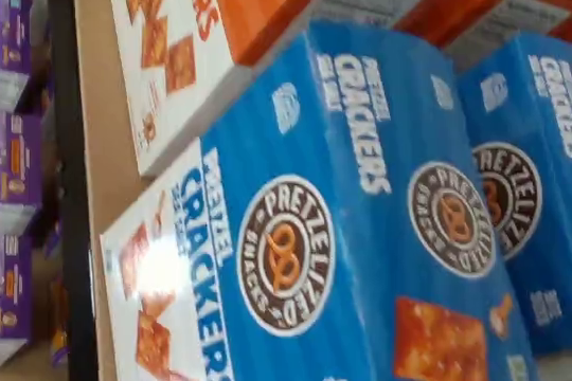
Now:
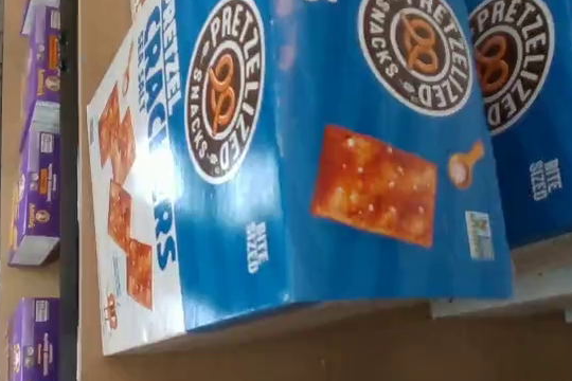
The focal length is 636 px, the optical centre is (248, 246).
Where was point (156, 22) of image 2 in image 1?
[196, 181]
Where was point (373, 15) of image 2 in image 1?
[418, 199]
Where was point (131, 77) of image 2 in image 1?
[165, 223]
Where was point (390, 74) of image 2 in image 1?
[438, 248]
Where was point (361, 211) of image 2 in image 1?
[434, 369]
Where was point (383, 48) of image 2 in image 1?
[430, 226]
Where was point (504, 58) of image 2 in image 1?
[496, 201]
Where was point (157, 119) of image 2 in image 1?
[202, 266]
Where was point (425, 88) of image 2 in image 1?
[464, 255]
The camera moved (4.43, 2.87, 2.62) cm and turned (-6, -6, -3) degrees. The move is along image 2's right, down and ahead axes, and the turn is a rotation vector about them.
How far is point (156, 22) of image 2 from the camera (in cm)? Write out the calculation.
Same point in image 1: (196, 181)
Lens distortion: small
Corrected for the turn = (196, 181) rotated by (6, 6, 3) degrees = (268, 112)
Disparity in x = 268 - 156 = 112 px
Pixels from centre = 268 - 248 = 20 px
Depth = (focal length * move right - pixels from centre * move ahead) / disparity = (636 * 4.43 - 20 * 2.62) / 112 = (2817.48 - 52.4) / 112 = 2765.08 / 112 = 24.7 cm
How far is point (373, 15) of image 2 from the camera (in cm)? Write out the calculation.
Same point in image 1: (418, 199)
Lens distortion: small
Corrected for the turn = (418, 199) rotated by (6, 6, 3) degrees = (499, 140)
Disparity in x = 499 - 373 = 126 px
Pixels from centre = 499 - 248 = 251 px
Depth = (focal length * move right - pixels from centre * move ahead) / disparity = (636 * 4.43 - 251 * 2.62) / 126 = (2817.48 - 657.62) / 126 = 2159.86 / 126 = 17.1 cm
